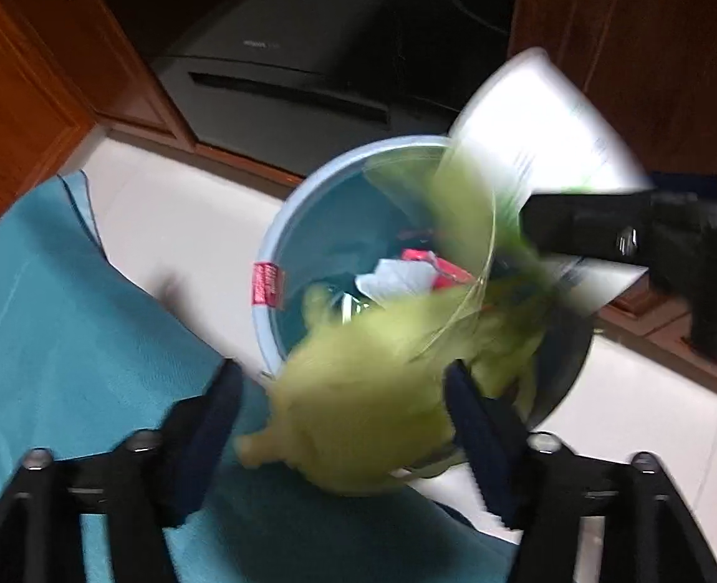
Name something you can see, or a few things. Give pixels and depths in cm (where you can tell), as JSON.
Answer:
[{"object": "white tile floor", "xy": [178, 215], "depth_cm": 82.9}, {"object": "cup", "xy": [545, 159]}, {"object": "pale blue trash bin", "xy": [269, 265], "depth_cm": 25.7}, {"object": "teal mat", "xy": [59, 328], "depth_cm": 19.7}, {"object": "green corn husk", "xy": [358, 402]}]

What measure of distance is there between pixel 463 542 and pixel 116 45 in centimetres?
80.8

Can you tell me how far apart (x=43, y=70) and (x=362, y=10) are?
980mm

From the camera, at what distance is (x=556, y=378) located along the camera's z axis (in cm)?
21.3

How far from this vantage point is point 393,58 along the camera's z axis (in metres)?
0.330

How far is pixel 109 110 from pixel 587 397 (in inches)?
50.27

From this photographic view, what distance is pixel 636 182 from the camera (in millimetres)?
122

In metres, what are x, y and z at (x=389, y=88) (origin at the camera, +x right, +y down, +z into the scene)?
(0.036, -0.219, 0.375)

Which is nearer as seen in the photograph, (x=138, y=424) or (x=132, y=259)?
(x=138, y=424)

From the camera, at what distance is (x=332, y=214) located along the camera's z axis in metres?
0.309

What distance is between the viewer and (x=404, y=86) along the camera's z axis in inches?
14.17

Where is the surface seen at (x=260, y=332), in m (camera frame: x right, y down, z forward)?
(-0.062, 0.027, 0.238)

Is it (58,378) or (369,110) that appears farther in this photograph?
(369,110)

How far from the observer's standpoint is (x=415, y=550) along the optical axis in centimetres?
14.8

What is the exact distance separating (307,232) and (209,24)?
34.1 centimetres

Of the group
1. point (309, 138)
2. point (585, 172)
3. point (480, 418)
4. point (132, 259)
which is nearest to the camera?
point (480, 418)

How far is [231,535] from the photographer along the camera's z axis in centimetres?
14.8

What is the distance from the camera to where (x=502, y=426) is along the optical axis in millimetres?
84
